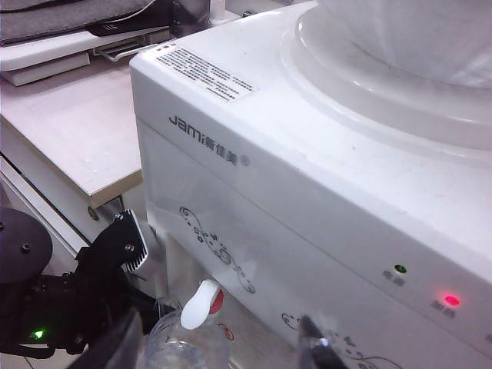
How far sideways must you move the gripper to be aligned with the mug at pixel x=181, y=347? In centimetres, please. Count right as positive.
-5.3
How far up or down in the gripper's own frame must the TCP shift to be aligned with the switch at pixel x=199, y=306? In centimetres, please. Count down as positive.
15.0
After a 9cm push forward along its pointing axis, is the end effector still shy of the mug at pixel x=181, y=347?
Yep
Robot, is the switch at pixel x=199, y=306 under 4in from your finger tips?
Nope
